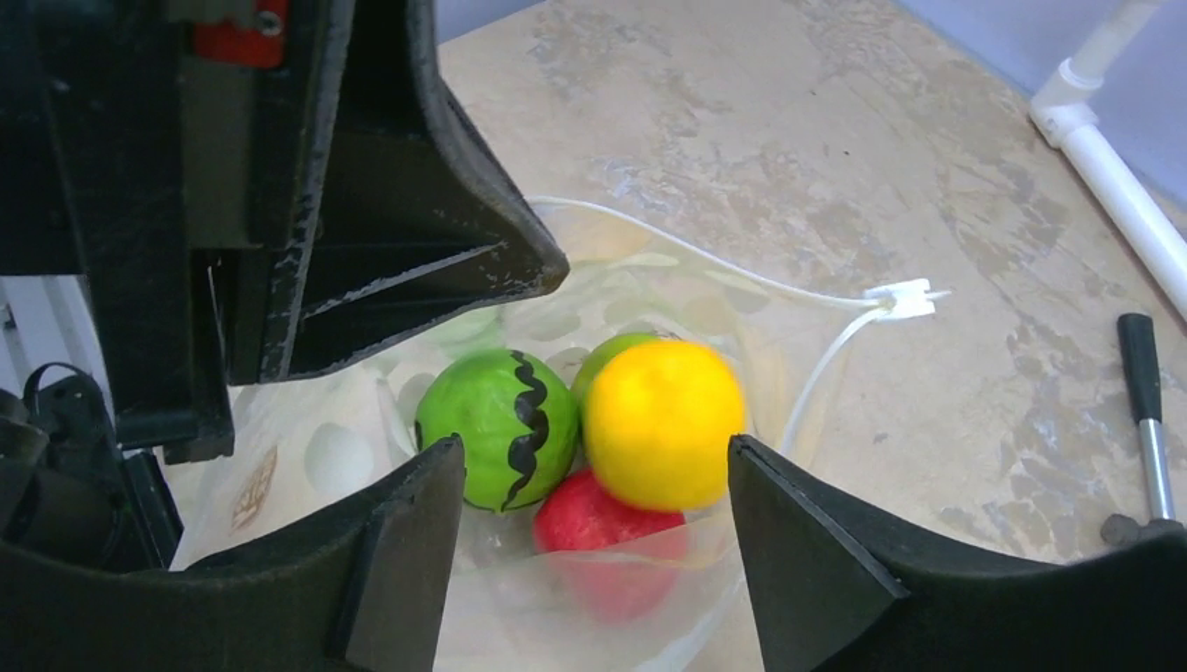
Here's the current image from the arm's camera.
### Once the picture is rotated 180 degrees, which would have the smaller top-origin y pixel value, the red fruit at x=587, y=521 or the yellow fruit at x=665, y=399?
the red fruit

### Viewing this photo on a small screen that starts at the top and scrolls down, which of the yellow fruit at x=665, y=399 or the red fruit at x=587, y=521 comes into view last?
the red fruit

